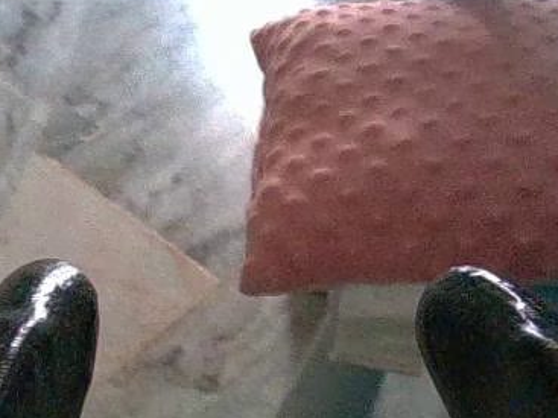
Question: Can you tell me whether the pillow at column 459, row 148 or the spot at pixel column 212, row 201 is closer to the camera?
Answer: the pillow at column 459, row 148

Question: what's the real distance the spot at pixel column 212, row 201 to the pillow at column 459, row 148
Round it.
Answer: 0.54 m

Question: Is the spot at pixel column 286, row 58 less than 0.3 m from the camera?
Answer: no

